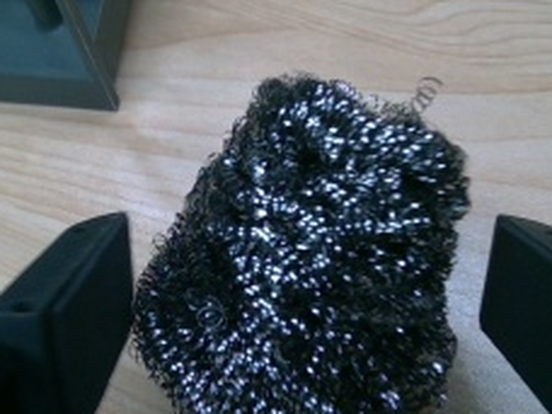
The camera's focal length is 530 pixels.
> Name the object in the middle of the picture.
A dark metallic wire scourer.
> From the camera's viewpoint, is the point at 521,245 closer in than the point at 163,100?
yes
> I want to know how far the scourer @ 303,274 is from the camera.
It's 7.9 cm away.
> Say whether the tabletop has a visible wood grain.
Yes, the tabletop has a visible wood grain.
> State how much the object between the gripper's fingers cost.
I can't tell its cost from the photo.
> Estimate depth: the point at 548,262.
Approximately 8.0 cm.
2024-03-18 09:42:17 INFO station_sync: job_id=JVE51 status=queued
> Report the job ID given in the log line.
The job ID is JVE51.
